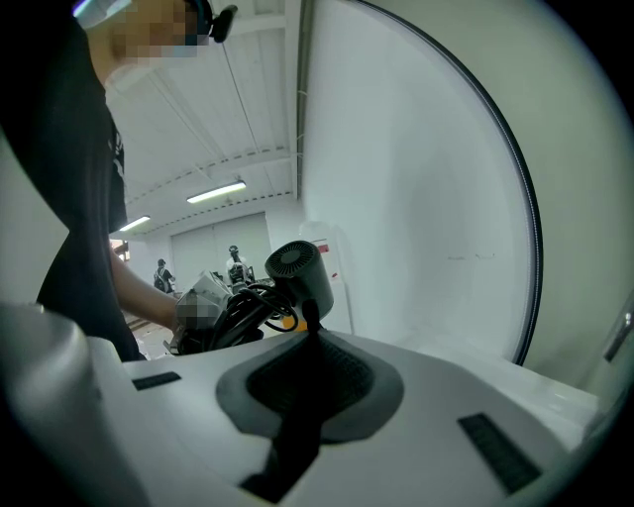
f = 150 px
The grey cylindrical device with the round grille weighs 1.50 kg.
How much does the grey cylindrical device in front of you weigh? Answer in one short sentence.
It weighs 1.50 kg.
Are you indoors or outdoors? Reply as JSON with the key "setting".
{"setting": "indoors"}
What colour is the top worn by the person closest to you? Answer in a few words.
It is black.
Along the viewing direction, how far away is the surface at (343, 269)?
around 44.9 inches
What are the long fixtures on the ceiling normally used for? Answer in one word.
Lighting
